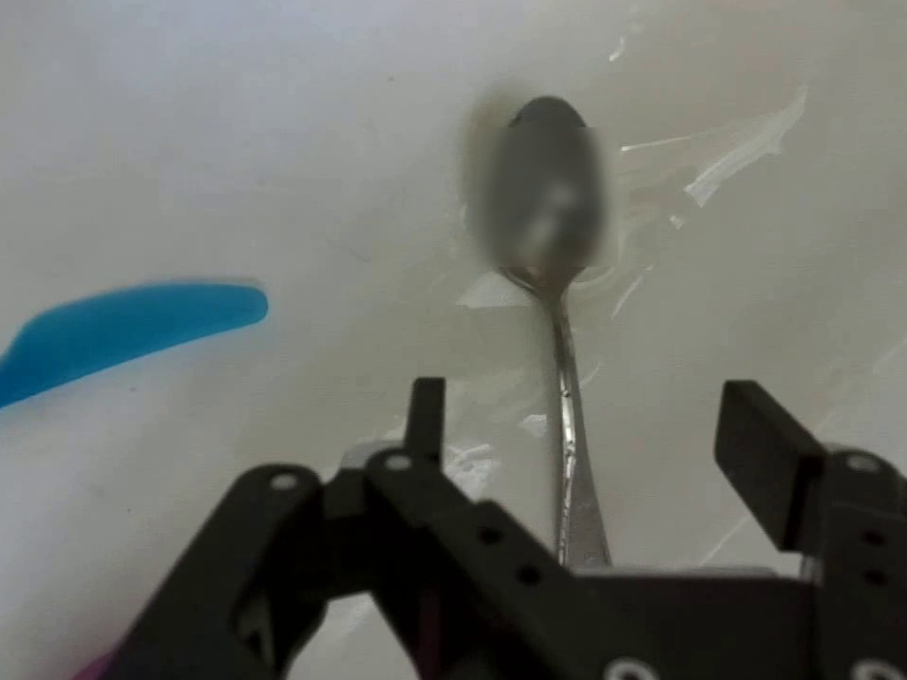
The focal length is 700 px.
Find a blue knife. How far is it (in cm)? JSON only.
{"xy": [77, 340], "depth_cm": 21.8}
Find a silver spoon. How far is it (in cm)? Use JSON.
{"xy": [550, 238], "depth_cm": 24.4}
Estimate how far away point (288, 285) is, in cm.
23.0
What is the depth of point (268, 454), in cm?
23.7
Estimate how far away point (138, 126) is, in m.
0.214
